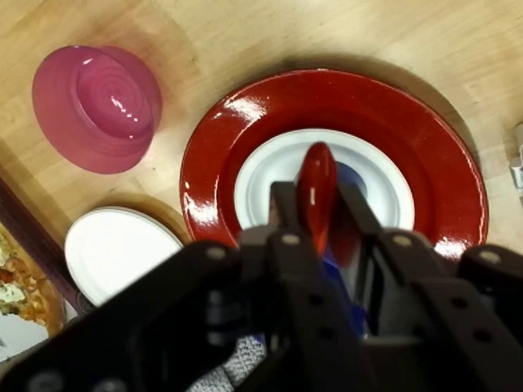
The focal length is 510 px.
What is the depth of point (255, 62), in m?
0.424
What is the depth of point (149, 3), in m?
0.429
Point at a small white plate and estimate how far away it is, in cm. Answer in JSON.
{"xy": [117, 245], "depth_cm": 55.4}
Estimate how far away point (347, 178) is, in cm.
42.6
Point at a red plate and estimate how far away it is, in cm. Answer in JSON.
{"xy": [301, 99], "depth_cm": 40.8}
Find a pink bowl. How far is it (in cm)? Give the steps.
Pixel: (95, 88)
Endpoints: (97, 48), (97, 172)
Size in pixels = 172 - 48 = 124 px
Physical size ≈ 11.3 cm
Depth = focal length · physical size / size in pixels = 510 · 11.3 / 124 = 46.5 cm
